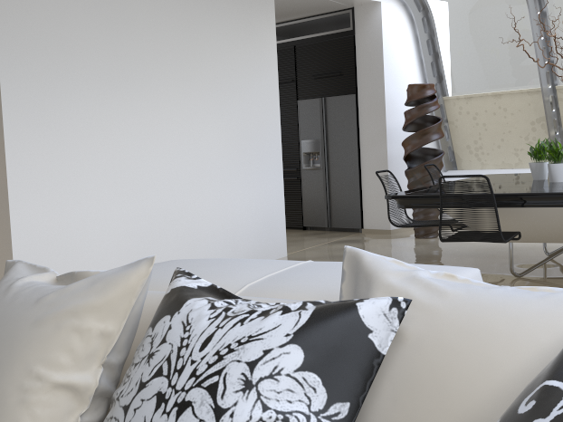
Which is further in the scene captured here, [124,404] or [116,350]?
[116,350]

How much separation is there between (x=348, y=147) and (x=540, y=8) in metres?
2.82

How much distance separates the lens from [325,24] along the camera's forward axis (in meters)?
11.6

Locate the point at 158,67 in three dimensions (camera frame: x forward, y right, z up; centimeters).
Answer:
(667, -103, 120)

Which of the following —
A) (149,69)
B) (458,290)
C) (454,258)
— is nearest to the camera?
(458,290)

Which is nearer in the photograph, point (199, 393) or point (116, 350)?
point (199, 393)

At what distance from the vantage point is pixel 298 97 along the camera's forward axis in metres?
11.1

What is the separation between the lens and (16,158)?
529 centimetres

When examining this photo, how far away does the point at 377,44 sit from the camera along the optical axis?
397 inches

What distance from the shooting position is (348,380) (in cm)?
124

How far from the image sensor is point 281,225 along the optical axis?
28.0ft

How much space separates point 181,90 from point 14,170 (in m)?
2.07

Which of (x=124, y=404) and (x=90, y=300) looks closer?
(x=124, y=404)

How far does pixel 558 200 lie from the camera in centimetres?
558

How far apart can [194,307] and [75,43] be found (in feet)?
15.6

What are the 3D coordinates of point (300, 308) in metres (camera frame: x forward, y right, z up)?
(1.33, 0.03, -0.16)

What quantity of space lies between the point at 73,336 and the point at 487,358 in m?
0.75

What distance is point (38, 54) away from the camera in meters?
5.47

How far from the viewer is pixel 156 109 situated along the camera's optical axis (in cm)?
663

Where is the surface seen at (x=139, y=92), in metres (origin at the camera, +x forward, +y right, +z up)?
(6.45, -1.15, 0.96)

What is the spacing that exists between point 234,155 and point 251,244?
3.00 feet

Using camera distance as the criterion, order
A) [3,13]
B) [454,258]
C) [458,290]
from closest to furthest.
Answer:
[458,290] → [3,13] → [454,258]

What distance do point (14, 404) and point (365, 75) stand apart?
30.2ft
